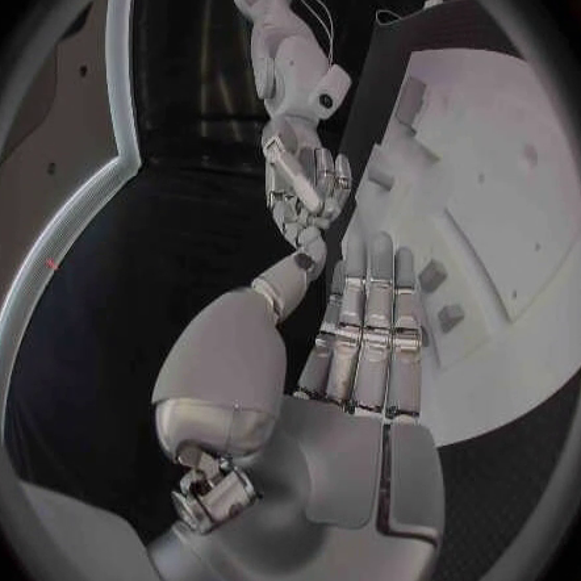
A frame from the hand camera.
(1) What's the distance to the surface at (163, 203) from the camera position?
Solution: 106.2 centimetres
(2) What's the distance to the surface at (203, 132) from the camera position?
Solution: 109.8 centimetres
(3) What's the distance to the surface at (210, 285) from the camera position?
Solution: 84.3 centimetres
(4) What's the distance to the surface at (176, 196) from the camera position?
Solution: 111.6 centimetres
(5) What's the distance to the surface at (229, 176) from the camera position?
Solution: 134.6 centimetres
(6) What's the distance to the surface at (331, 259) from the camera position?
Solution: 51.5 centimetres
